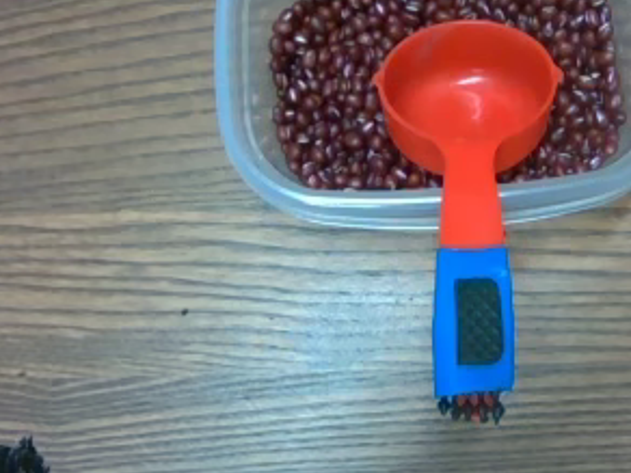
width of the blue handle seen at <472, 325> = 0.023 metres
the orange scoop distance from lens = 0.284 metres
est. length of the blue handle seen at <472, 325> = 0.042 metres
